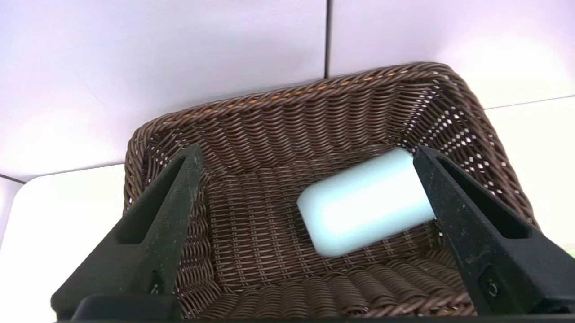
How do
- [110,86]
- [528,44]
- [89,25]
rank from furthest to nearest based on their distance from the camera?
[528,44], [110,86], [89,25]

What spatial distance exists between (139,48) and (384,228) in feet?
0.812

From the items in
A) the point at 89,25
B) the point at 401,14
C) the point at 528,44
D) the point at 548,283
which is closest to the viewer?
the point at 548,283

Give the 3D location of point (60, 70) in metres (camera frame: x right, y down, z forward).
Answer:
(-0.173, -0.071, 0.218)

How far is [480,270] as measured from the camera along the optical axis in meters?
0.079

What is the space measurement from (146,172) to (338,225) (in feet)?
0.570

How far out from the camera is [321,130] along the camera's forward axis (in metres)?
0.301

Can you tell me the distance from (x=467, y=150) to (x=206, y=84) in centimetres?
23.2

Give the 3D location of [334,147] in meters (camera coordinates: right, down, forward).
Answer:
(0.054, -0.018, 0.328)

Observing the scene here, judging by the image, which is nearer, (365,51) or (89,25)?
(89,25)

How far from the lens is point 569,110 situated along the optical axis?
341 mm

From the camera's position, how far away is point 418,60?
261 millimetres

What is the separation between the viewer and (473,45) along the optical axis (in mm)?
255

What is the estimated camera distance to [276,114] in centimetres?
26.8

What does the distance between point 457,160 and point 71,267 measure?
42.0cm

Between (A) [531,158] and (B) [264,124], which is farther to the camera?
(A) [531,158]

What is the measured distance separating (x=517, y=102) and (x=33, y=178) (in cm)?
62.2

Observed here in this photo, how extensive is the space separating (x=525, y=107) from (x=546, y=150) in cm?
5.7

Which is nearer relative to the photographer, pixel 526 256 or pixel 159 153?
pixel 526 256

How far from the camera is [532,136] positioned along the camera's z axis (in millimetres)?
334

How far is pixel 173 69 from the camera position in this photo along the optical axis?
9.21 inches

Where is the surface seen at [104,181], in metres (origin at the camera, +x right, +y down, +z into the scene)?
(-0.230, 0.023, 0.363)

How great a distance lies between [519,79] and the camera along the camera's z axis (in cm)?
30.6
